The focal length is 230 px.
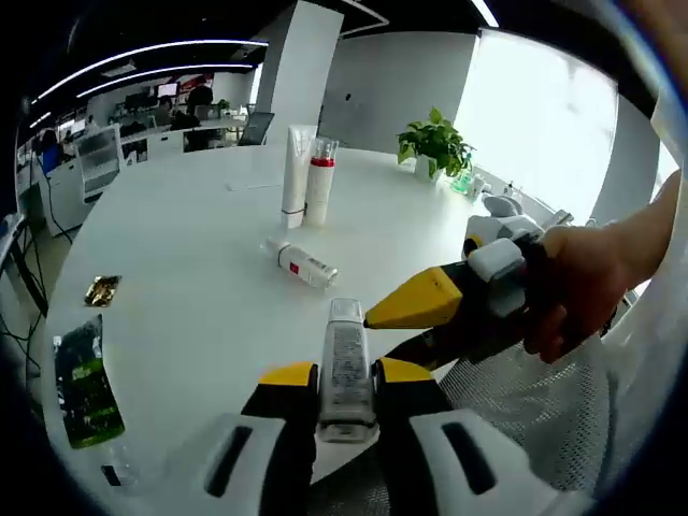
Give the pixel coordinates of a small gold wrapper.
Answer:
(102, 288)

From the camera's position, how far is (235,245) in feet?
1.092

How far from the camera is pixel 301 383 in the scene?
8.5cm

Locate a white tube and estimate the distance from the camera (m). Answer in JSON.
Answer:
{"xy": [296, 173], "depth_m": 0.339}

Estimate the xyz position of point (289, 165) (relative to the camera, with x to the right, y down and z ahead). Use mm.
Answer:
(-92, -147, 330)

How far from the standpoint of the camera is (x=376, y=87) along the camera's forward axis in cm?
240.8

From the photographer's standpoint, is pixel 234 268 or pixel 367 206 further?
pixel 367 206

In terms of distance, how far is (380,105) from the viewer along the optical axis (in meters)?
2.484

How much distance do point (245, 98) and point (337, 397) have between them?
18.116ft

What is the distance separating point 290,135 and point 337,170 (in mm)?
509

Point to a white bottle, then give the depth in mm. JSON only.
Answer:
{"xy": [344, 356], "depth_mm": 101}

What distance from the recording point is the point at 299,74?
81.13 inches

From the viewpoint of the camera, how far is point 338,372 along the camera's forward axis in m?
0.096

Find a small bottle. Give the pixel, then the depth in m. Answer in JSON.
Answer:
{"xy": [304, 263], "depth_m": 0.291}

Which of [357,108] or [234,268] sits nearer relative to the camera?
[234,268]

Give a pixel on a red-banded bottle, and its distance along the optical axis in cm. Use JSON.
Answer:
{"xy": [318, 180], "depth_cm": 37.5}

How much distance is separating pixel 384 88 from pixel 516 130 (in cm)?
174.4

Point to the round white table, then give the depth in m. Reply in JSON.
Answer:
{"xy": [183, 247], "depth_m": 0.297}

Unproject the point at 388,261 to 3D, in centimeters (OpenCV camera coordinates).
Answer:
(7.0, 0.6, 38.6)

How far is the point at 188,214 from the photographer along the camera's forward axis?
372 mm

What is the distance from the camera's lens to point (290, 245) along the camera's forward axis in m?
0.313

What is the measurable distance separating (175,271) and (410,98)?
115.47 inches

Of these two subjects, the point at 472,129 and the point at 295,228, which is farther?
the point at 472,129
